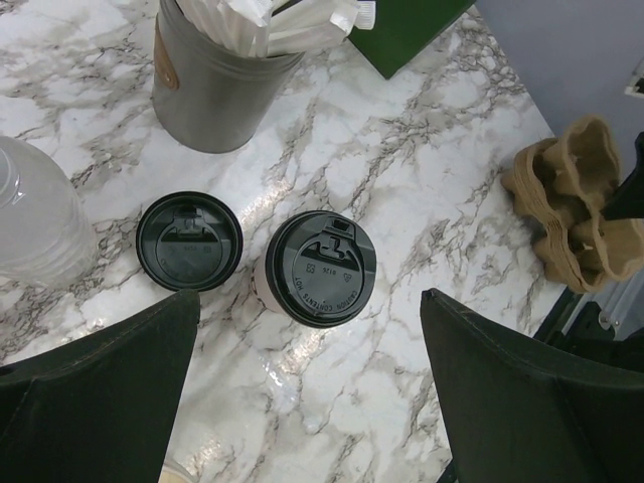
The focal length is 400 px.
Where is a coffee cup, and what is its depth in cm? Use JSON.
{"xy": [320, 270], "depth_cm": 28.9}
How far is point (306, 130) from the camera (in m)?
0.45
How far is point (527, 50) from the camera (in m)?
0.64
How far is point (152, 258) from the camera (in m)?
0.34
